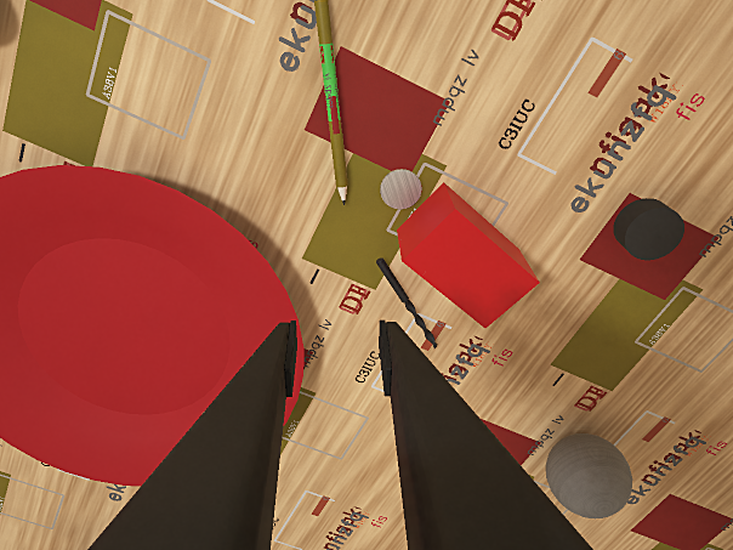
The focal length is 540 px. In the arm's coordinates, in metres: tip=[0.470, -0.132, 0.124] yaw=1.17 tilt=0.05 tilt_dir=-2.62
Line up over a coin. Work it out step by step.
Coin: pixel (401, 188)
Spot straight below the gripper: (349, 166)
Gap right in the image ≈ 0.031 m
Gap up in the image ≈ -0.013 m
Image right, in the arm's axes = (cos(yaw), sin(yaw)) = (cos(1.17), sin(1.17)) = (0.390, 0.921)
Image up, in the arm's axes = (-sin(yaw), cos(yaw)) = (-0.921, 0.390)
Move = gap right × image right + gap up × image up = 0.031 × (0.390, 0.921) + (-0.013) × (-0.921, 0.390) = (0.024, 0.023) m
Goal = tip + move = (0.470, -0.132) + (0.024, 0.023) = (0.494, -0.109) m
Distance to move = √(0.024² + 0.023²) = 0.033 m
Lined up already (within 0.02 m)? 0.033 ≥ 0.02, so no
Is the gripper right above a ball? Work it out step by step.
Ball: pixel (589, 476)
Spot straight below the gripper: (349, 166)
Gap right in the image ≈ 0.163 m
Gap up in the image ≈ -0.198 m
Image right, in the arm's axes = (cos(yaw), sin(yaw)) = (cos(1.17), sin(1.17)) = (0.390, 0.921)
Image up, in the arm's axes = (-sin(yaw), cos(yaw)) = (-0.921, 0.390)
Move = gap right × image right + gap up × image up = 0.163 × (0.390, 0.921) + (-0.198) × (-0.921, 0.390) = (0.246, 0.073) m
Goal = tip + move = (0.470, -0.132) + (0.246, 0.073) = (0.716, -0.059) m
Distance to move = √(0.246² + 0.073²) = 0.257 m
Lined up (within 0.02 m)? 0.257 ≥ 0.02, so no
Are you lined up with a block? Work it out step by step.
Block: pixel (465, 256)
Spot straight below the gripper: (349, 166)
Gap right in the image ≈ 0.064 m
Gap up in the image ≈ -0.037 m
Image right, in the arm's axes = (cos(yaw), sin(yaw)) = (cos(1.17), sin(1.17)) = (0.390, 0.921)
Image up, in the arm's axes = (-sin(yaw), cos(yaw)) = (-0.921, 0.390)
Move = gap right × image right + gap up × image up = 0.064 × (0.390, 0.921) + (-0.037) × (-0.921, 0.390) = (0.059, 0.045) m
Goal = tip + move = (0.470, -0.132) + (0.059, 0.045) = (0.529, -0.087) m
Distance to move = √(0.059² + 0.045²) = 0.074 m
Lined up (within 0.02 m)? 0.074 ≥ 0.02, so no
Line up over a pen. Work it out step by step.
Pen: pixel (330, 80)
Spot straight below the gripper: (349, 166)
Gap right in the image ≈ -0.010 m
Gap up in the image ≈ 0.050 m
Image right, in the arm's axes = (cos(yaw), sin(yaw)) = (cos(1.17), sin(1.17)) = (0.390, 0.921)
Image up, in the arm's axes = (-sin(yaw), cos(yaw)) = (-0.921, 0.390)
Move = gap right × image right + gap up × image up = -0.010 × (0.390, 0.921) + 0.050 × (-0.921, 0.390) = (-0.050, 0.010) m
Goal = tip + move = (0.470, -0.132) + (-0.050, 0.010) = (0.420, -0.122) m
Distance to move = √((-0.050)² + 0.010²) = 0.051 m
Lined up already (within 0.02 m)? 0.051 ≥ 0.02, so no
